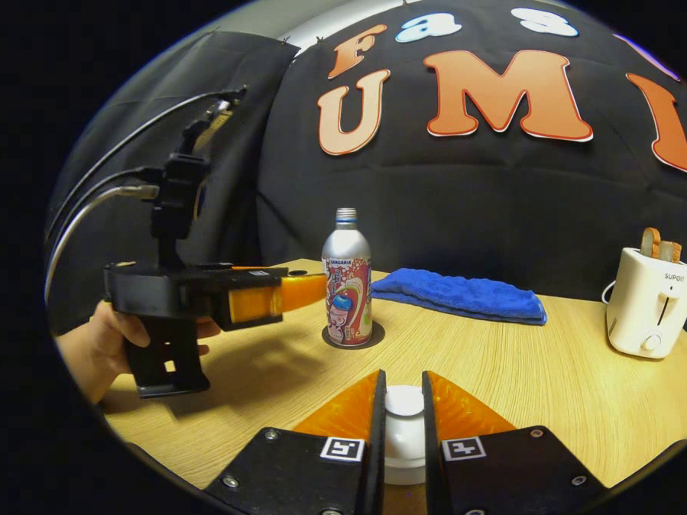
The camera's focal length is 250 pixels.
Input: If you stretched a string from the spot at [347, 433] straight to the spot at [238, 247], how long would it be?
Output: 904 millimetres
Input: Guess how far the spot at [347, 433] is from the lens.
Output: 77 millimetres
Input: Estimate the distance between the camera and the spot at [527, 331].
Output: 288 millimetres
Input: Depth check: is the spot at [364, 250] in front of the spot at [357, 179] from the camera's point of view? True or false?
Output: true
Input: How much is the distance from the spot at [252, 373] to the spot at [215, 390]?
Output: 57 millimetres
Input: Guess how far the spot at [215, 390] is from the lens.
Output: 217 millimetres
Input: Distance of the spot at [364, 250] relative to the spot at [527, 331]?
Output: 296 millimetres
